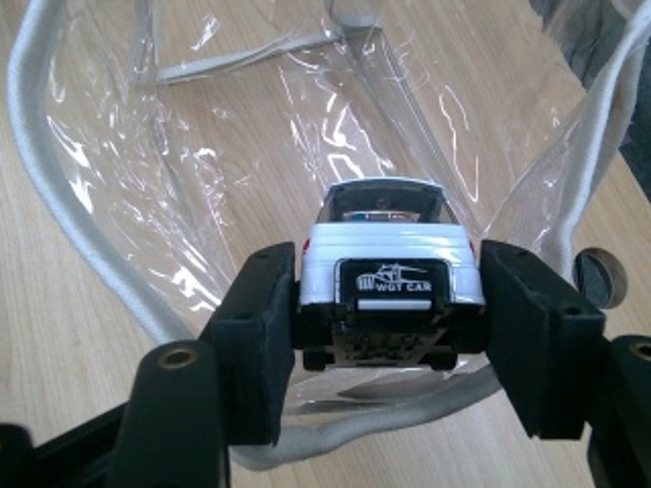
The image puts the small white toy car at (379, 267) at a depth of 92 mm.
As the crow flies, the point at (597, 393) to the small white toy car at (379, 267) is 45 mm.
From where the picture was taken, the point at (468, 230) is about 318 mm away.
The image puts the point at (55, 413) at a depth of 253 mm.
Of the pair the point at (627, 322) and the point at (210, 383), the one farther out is the point at (627, 322).
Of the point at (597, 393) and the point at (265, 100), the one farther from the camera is the point at (265, 100).
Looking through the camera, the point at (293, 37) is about 347 mm away.
